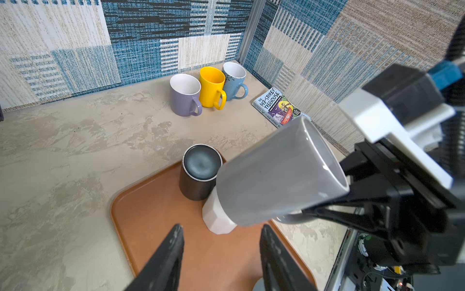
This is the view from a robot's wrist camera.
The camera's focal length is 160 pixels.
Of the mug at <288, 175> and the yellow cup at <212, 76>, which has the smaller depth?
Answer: The mug
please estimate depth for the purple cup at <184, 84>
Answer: 49.9 cm
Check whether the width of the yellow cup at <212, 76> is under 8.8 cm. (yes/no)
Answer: Yes
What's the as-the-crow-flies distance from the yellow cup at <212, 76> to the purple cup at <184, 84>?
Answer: 9.7 cm
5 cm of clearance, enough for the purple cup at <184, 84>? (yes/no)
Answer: No
